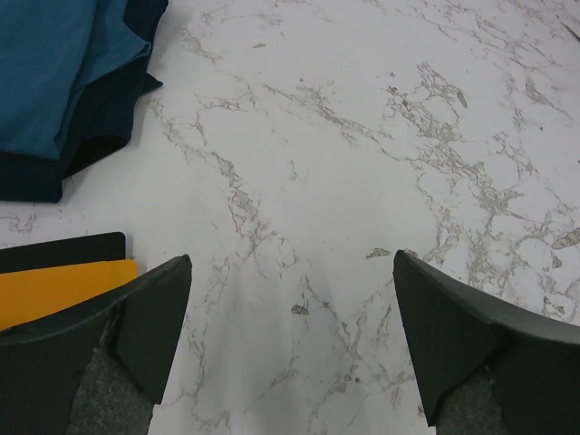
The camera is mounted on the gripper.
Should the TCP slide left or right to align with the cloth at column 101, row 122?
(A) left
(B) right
(A) left
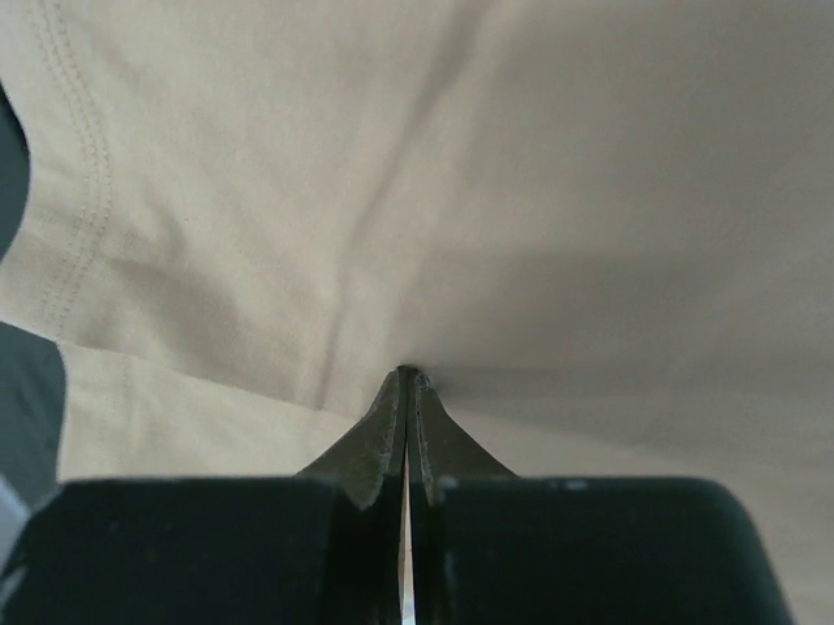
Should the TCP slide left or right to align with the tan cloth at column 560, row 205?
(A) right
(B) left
(A) right
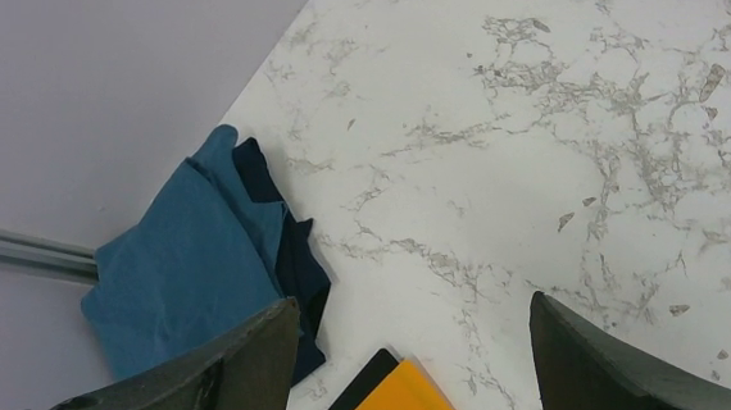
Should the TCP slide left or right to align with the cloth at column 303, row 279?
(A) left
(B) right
(A) left
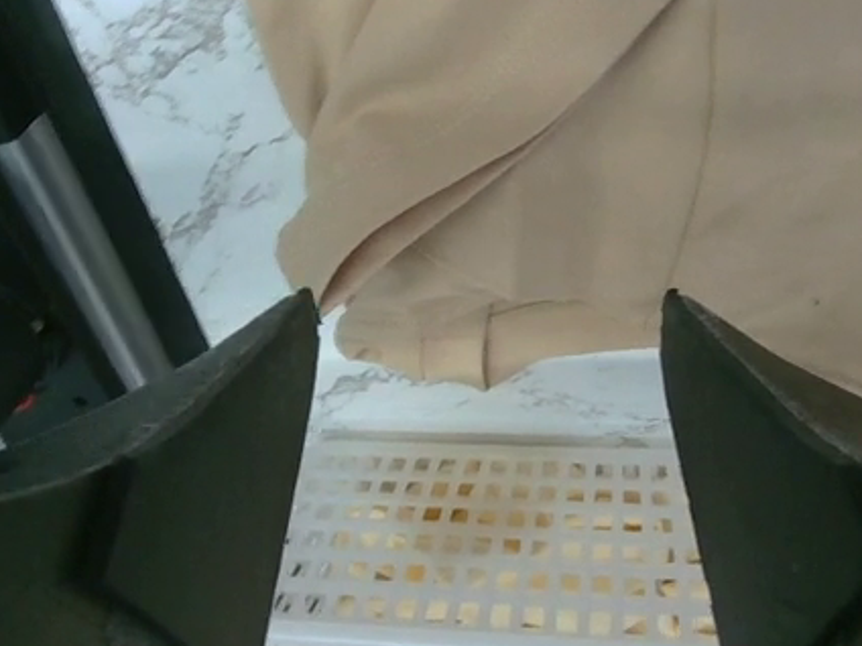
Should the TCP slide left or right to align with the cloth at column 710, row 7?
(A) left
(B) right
(B) right
